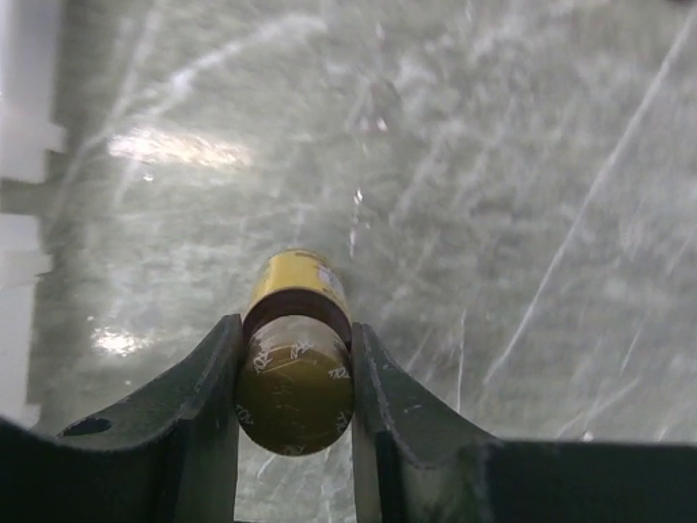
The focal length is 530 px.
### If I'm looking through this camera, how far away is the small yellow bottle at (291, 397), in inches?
3.5 in

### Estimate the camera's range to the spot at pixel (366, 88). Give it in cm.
32.3 cm

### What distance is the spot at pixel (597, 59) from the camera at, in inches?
13.5 in

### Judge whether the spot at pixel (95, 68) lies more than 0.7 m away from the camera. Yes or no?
no

